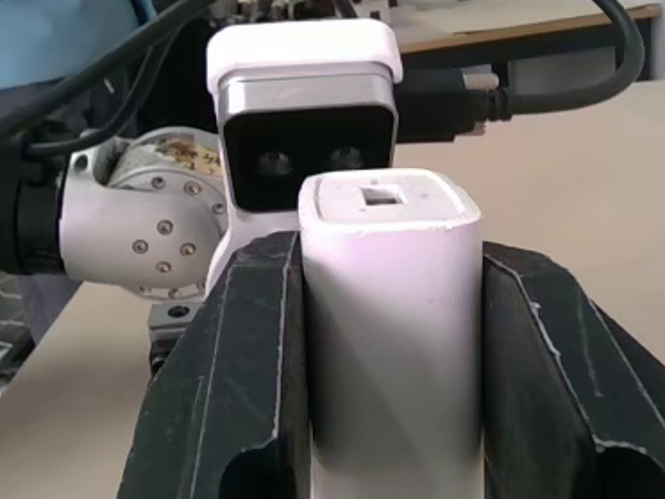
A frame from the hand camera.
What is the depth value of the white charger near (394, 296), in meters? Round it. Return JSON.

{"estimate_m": 0.08}

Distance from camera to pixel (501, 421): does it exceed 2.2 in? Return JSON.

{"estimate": true}

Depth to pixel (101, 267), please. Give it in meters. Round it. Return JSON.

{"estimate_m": 0.27}

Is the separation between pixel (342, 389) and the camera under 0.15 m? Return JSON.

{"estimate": true}

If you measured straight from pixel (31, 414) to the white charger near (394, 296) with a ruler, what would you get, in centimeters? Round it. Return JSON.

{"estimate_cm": 28}

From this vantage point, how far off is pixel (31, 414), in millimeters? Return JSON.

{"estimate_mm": 312}

